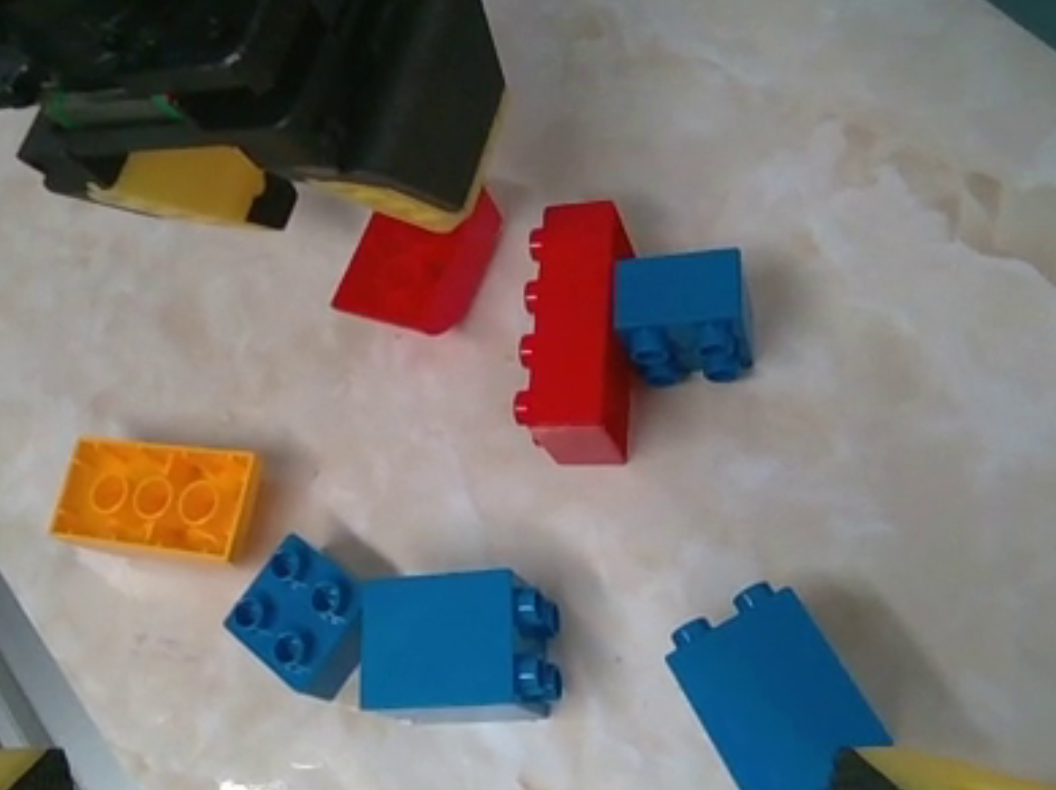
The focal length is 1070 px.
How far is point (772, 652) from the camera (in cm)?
22.6
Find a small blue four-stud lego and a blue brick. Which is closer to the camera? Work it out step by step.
Small blue four-stud lego: pixel (457, 644), depth ≈ 25.1 cm
Blue brick: pixel (777, 701), depth ≈ 22.2 cm
Comparison: 22.2 < 25.1
Answer: blue brick
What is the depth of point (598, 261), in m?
0.275
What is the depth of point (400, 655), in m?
0.255
